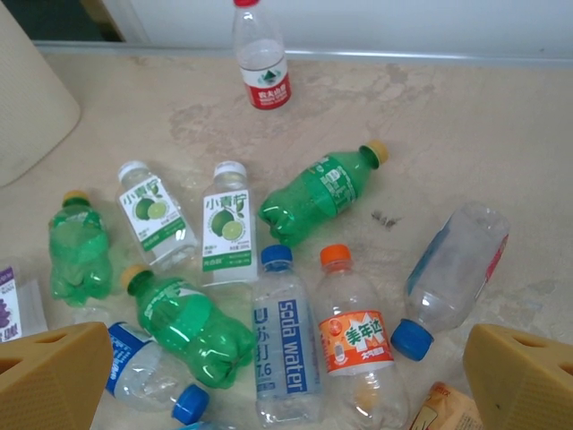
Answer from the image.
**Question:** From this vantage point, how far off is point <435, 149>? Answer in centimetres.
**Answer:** The depth is 43.6 centimetres.

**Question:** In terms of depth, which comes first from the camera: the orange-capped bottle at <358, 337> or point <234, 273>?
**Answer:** Pretty sure it's the orange-capped bottle at <358, 337>.

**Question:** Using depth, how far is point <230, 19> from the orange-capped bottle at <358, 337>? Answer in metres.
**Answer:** About 0.613 metres, straight-line.

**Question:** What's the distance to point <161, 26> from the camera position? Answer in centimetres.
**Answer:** It's roughly 71.5 centimetres from the lens.

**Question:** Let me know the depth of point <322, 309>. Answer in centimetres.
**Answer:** Approximately 31.3 centimetres.

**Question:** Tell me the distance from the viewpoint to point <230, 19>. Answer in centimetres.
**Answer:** The depth is 65.5 centimetres.

